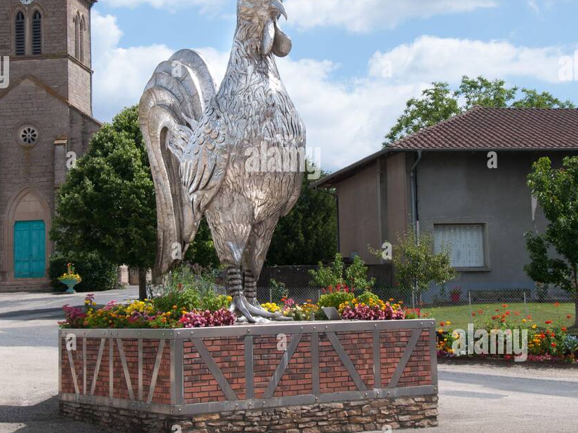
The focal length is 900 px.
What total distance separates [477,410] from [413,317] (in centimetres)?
220

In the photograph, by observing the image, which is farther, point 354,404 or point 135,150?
point 135,150

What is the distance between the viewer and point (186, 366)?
10109 mm

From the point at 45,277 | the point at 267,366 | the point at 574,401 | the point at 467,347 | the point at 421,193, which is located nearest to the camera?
the point at 267,366

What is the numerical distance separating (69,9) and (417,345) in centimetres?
4824

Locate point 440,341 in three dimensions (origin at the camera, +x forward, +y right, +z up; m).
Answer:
(20.71, 3.48, -2.87)

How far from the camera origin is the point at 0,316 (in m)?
31.7

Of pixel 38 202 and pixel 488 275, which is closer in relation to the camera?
pixel 488 275

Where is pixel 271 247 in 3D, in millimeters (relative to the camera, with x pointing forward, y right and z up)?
(45988, -915, -1593)

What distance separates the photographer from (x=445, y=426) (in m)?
11.7

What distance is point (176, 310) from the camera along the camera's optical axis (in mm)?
10640

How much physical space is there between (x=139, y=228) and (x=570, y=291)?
16416mm

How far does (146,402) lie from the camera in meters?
10.5

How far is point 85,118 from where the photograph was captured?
52.1 m

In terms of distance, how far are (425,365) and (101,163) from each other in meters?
24.2

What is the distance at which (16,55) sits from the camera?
5515cm

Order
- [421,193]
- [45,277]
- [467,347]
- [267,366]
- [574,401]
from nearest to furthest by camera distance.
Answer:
[267,366] → [574,401] → [467,347] → [421,193] → [45,277]

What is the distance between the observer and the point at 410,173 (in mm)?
31299

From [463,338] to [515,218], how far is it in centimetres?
1227

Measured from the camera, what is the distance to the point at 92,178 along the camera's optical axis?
33.9m

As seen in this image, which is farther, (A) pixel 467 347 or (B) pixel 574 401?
(A) pixel 467 347

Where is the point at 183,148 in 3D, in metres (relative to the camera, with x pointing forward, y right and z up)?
(11.83, -1.39, 0.90)

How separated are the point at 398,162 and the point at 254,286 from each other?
21.2 metres
